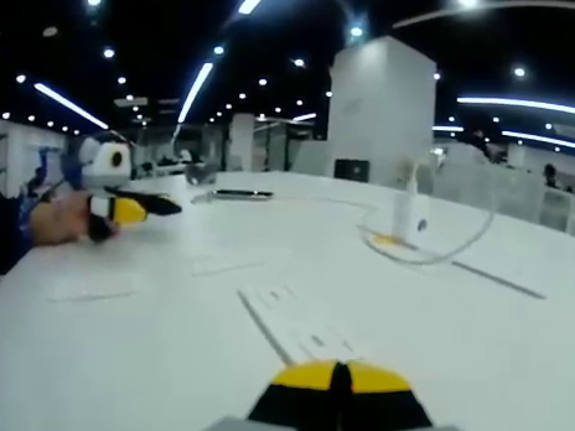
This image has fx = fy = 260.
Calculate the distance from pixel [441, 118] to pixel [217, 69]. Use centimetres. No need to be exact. Roughly 418 centimetres.
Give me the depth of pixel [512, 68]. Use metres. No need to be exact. Looks like 2.21 metres.
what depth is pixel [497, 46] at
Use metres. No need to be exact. I'd say 1.95 metres.
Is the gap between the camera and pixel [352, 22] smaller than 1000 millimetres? No.
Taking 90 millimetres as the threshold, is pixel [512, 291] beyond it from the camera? Yes.
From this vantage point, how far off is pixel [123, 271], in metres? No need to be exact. Estimated at 0.23 metres.
